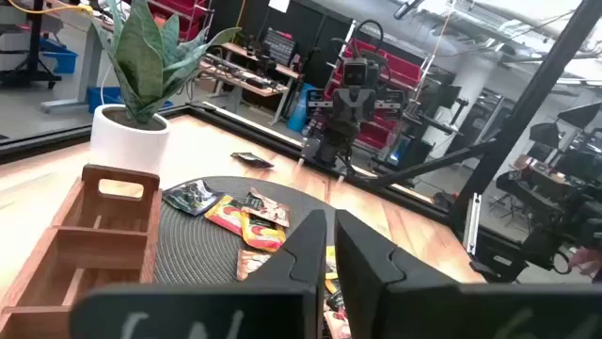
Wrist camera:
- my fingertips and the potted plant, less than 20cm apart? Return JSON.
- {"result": false}
